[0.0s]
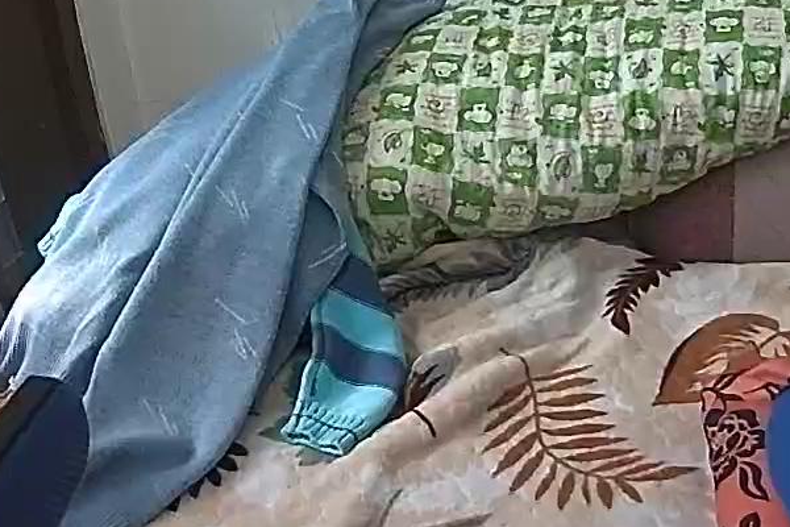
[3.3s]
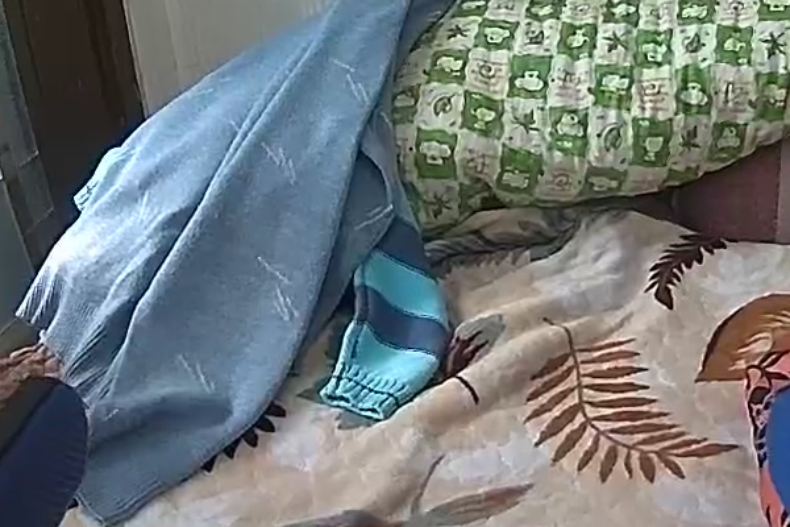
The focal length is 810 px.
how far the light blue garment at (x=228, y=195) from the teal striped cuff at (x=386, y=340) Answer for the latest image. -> 17.7cm
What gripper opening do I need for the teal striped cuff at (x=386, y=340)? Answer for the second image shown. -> 8.5cm
